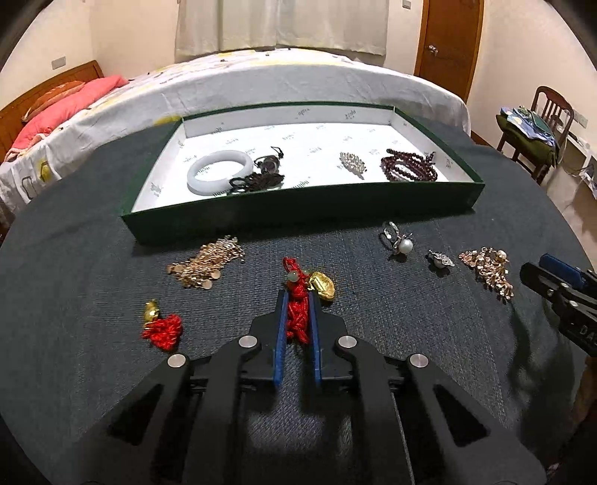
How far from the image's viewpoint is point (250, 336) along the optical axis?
7.8cm

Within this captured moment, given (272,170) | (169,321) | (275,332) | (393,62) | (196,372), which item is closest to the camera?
(196,372)

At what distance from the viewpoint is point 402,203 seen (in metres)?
0.174

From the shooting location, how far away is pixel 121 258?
5.86 inches

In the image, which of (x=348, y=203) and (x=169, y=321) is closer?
(x=169, y=321)

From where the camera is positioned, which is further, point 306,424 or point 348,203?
point 348,203

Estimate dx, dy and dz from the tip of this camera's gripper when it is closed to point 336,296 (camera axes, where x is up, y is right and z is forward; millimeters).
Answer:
(1, 23, 7)

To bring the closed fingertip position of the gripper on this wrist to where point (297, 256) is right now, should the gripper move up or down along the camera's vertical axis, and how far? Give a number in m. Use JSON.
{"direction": "up", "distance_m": 0.024}

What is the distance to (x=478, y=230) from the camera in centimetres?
17.9

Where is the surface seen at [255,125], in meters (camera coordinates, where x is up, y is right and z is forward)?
(0.165, -0.062, 0.296)

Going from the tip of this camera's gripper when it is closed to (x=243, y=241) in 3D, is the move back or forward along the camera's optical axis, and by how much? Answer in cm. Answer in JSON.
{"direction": "forward", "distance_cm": 3.3}

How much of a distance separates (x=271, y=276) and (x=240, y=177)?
0.101 m

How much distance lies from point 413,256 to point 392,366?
0.111 metres

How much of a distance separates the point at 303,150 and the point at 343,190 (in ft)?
0.406

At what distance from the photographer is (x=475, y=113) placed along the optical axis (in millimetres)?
1712

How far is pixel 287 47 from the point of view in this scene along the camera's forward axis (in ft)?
4.228

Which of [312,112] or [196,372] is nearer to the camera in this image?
[196,372]

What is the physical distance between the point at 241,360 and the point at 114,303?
0.129m

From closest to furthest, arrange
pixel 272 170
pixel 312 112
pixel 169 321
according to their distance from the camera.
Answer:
1. pixel 169 321
2. pixel 272 170
3. pixel 312 112

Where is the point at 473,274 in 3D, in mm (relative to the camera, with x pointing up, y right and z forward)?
(-27, 142, 147)

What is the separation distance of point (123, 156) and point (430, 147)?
1.503ft

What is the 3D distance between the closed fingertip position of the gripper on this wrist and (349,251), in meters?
0.054

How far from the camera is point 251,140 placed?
268 millimetres

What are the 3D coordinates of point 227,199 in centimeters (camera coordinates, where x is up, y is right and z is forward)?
(2.7, -4.5, 14.0)

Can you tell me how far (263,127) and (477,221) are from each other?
0.297m

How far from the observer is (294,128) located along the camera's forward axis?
0.293 metres

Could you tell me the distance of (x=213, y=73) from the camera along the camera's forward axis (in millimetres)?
396
